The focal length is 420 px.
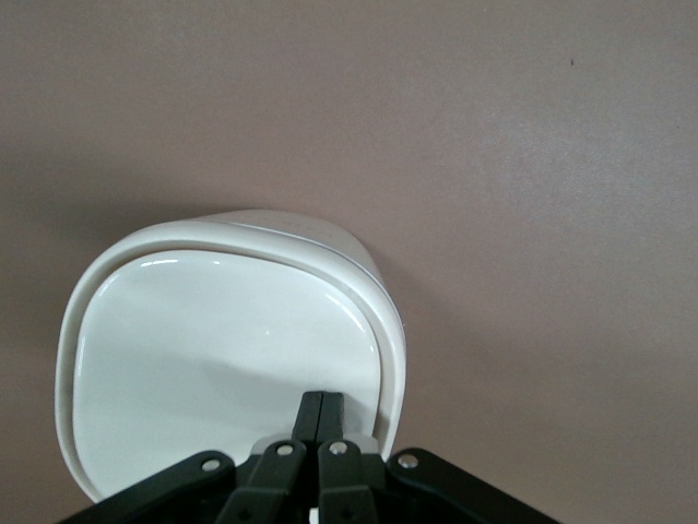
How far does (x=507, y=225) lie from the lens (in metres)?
0.268

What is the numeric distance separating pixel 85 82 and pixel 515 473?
0.388m

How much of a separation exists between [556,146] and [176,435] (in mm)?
257

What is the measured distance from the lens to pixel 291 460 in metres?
0.105

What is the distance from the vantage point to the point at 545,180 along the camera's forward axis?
262mm

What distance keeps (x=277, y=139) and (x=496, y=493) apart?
0.224 meters

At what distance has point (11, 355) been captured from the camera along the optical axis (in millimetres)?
290

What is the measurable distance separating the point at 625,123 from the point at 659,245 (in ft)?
0.268

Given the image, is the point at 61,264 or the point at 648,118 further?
the point at 61,264

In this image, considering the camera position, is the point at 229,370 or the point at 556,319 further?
the point at 556,319

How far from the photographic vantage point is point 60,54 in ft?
0.824

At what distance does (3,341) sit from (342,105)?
0.278 metres

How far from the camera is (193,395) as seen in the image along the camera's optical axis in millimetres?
150

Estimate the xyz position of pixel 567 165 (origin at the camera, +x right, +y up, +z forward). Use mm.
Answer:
(136, 60, 260)

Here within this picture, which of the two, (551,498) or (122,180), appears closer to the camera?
(122,180)

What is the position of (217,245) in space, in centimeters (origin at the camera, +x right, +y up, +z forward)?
(-4.3, 0.6, 13.8)

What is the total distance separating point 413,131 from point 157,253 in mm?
176

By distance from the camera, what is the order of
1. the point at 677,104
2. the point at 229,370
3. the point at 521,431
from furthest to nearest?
the point at 521,431
the point at 677,104
the point at 229,370

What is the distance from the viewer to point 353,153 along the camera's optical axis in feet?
0.854

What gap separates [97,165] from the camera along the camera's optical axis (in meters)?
0.264

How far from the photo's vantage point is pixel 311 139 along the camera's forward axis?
25.9 cm

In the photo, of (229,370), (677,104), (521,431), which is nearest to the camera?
(229,370)

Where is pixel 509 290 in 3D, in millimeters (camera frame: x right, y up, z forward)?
(106, -19, 276)
